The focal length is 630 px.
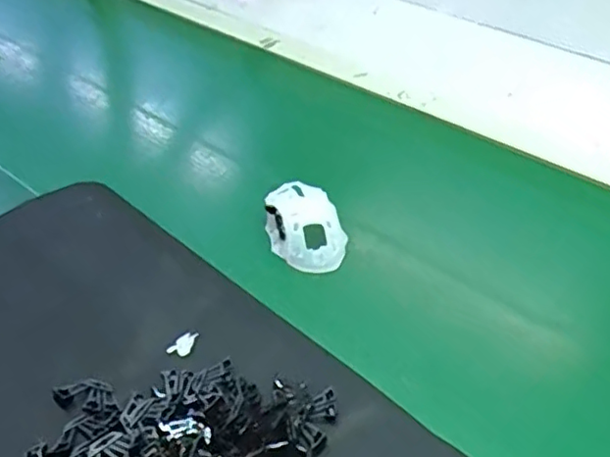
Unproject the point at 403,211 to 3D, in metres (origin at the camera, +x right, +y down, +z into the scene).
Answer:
(0.257, -0.045, 1.636)

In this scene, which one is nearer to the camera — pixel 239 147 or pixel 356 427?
pixel 356 427

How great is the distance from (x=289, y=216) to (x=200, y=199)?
49.60 inches

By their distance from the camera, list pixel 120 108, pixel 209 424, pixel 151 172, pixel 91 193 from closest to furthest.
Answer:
1. pixel 209 424
2. pixel 91 193
3. pixel 120 108
4. pixel 151 172

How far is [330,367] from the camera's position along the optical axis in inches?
18.03

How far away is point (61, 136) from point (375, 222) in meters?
0.85

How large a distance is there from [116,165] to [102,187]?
0.97 metres

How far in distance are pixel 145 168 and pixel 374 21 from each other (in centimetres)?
82.0

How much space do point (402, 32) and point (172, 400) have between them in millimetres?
743

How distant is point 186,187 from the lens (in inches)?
69.06

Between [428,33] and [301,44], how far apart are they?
203mm

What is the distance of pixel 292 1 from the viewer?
1.08 meters

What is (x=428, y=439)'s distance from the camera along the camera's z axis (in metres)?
0.42

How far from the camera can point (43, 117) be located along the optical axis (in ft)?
4.02

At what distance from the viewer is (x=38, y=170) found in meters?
1.41

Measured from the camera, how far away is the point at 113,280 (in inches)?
21.64

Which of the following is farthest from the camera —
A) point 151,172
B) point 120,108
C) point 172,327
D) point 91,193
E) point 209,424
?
point 151,172

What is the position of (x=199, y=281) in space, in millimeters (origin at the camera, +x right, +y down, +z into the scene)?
(-93, 47, 552)

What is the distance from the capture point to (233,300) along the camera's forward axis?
1.725ft

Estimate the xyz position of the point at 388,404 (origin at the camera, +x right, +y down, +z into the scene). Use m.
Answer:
(0.059, 0.123, 0.440)

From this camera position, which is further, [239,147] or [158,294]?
[239,147]

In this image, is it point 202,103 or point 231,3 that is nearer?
point 231,3

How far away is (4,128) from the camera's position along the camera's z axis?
1.19 meters
